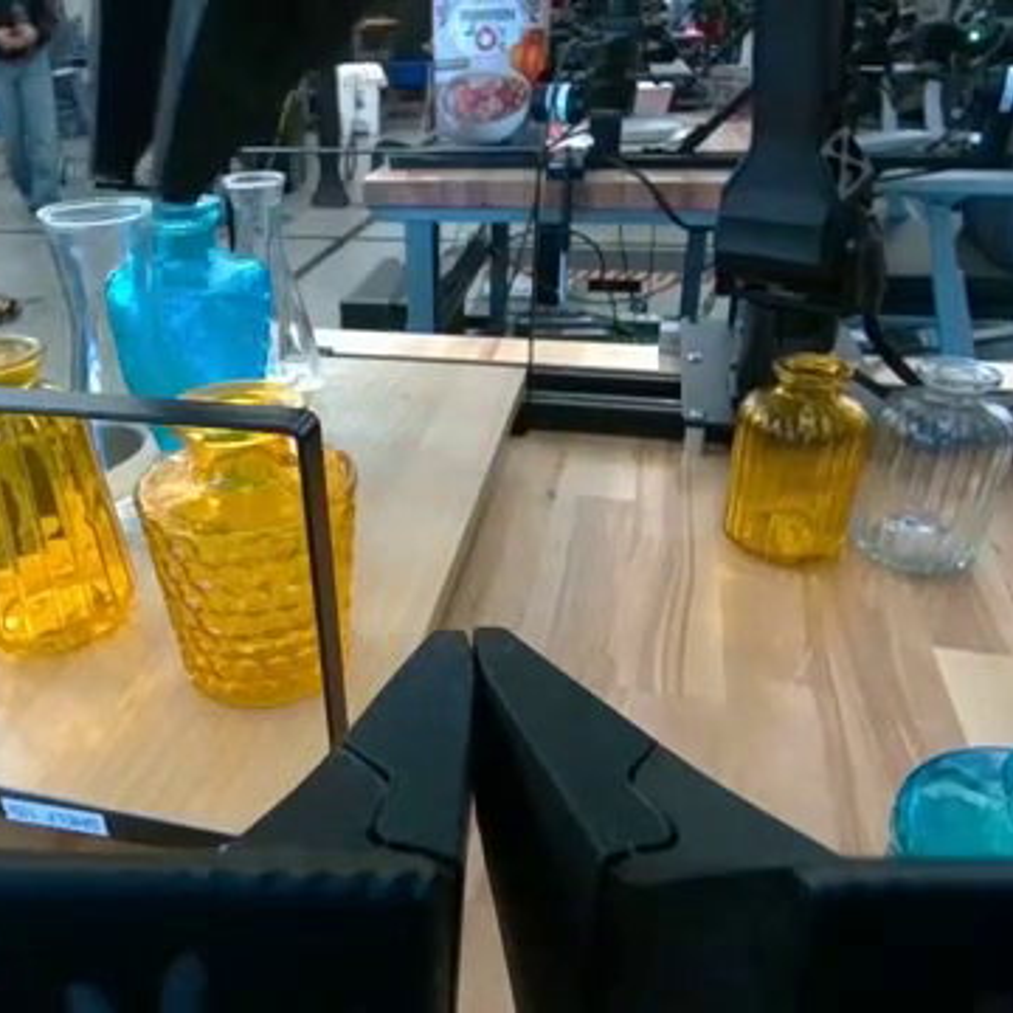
[request] Width across the ribbed amber vase near (797, 446), please.
A: 9.9 cm
B: 5.9 cm
C: 16.5 cm
D: 3.6 cm
[reply] B
[request] How long does the ribbed amber vase near (797, 446) measure from end to end?
A: 10.3 cm
B: 6.1 cm
[reply] A
